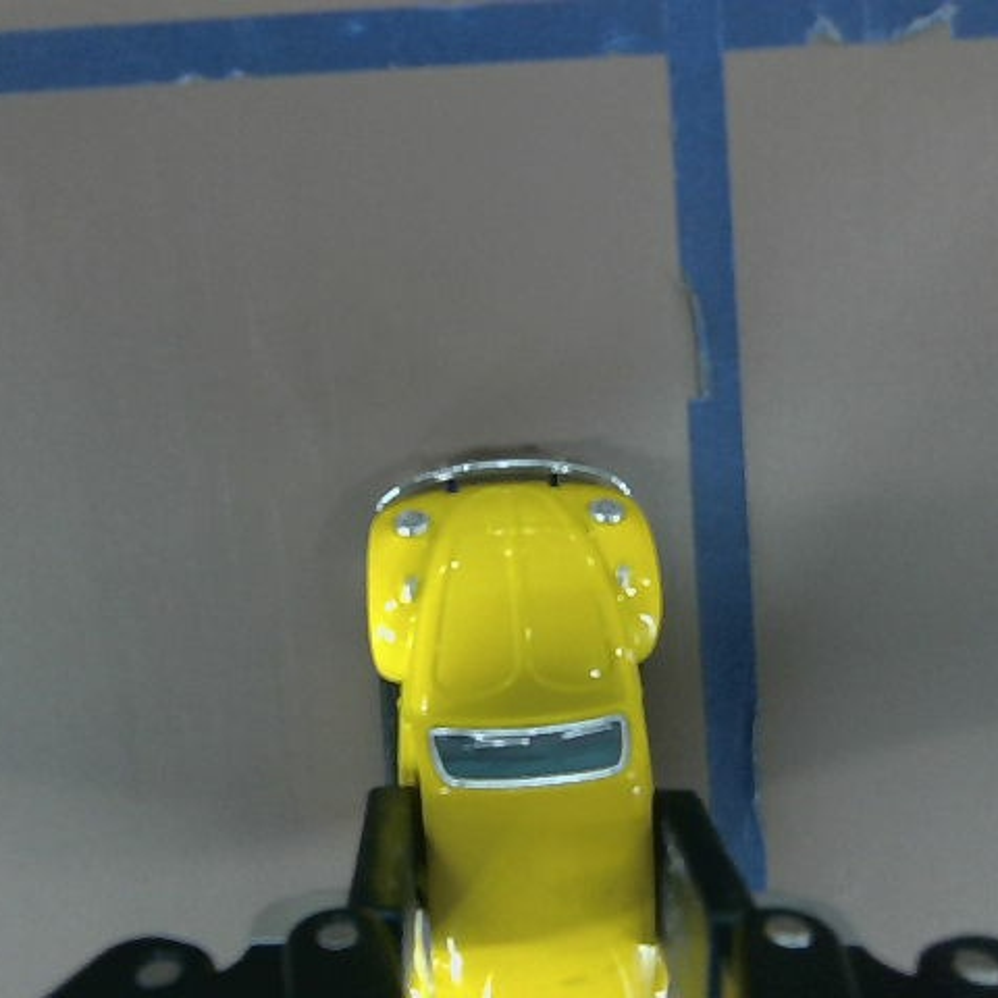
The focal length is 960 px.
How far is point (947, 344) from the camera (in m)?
0.18
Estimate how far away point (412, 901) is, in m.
0.13
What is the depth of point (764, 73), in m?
0.17
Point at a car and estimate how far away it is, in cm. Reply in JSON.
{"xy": [514, 566], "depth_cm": 15.1}
